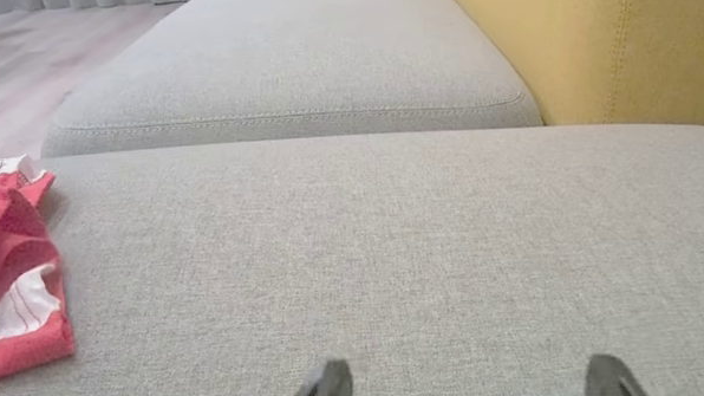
What depth would a depth sensor at the camera report for the point at (353, 4), in m? Format: JSON
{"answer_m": 1.05}
Give me the direct distance from the point at (260, 0) to the point at (458, 278). I need it in m. Format: JSON
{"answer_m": 0.97}
depth of the point at (86, 356)
I need it in m. Format: JSON
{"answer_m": 0.24}
Give me the range from the camera to the point at (572, 385). I need it in m. Format: JSON
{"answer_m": 0.20}
How far from the camera would you say the point at (458, 278) is, in m? Format: JSON
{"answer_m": 0.26}
Estimate how far from the lens the point at (424, 258) is. I need it in m. Format: JSON
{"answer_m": 0.28}
delta depth the point at (260, 0) vs the point at (310, 277), in m? Format: JSON
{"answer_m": 0.86}
